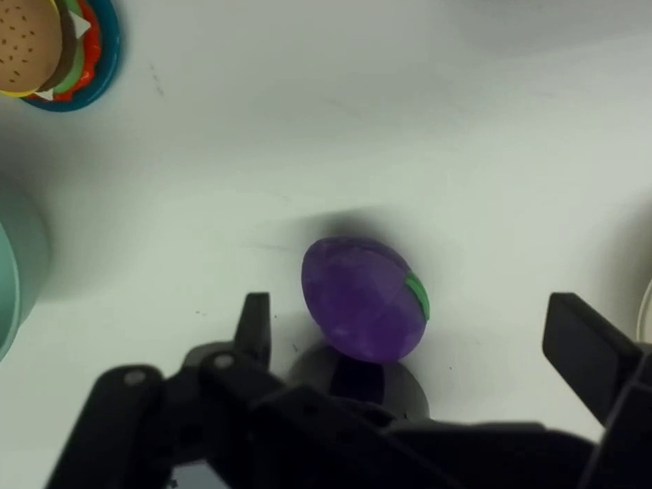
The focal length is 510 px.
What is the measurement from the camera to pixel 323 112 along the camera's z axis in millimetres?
332

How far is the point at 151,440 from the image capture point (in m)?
0.101

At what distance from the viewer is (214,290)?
376 mm

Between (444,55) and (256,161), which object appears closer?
(444,55)

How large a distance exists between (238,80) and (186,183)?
0.262 ft

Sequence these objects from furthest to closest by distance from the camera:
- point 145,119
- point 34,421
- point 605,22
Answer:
1. point 34,421
2. point 145,119
3. point 605,22

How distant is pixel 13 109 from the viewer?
356mm

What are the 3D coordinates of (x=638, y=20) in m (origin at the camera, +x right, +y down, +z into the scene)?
(0.178, -0.128, 0.300)

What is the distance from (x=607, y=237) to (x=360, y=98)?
181 millimetres

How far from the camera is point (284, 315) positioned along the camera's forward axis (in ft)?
1.228

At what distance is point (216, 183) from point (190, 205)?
26mm

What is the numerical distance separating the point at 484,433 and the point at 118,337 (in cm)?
36.2

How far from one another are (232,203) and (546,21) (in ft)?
0.741

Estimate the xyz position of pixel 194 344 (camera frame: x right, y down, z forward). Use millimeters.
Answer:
(-103, 77, 391)

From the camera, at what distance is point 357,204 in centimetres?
34.5

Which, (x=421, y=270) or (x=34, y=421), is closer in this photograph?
(x=421, y=270)

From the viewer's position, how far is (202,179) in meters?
0.355

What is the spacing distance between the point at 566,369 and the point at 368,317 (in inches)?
6.20

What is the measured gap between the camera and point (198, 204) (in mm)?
360

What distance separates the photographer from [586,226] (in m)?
0.332

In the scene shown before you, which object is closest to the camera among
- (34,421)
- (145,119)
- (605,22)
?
(605,22)

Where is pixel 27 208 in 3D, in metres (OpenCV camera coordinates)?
(-0.208, -0.025, 0.348)

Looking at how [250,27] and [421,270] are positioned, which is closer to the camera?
[250,27]
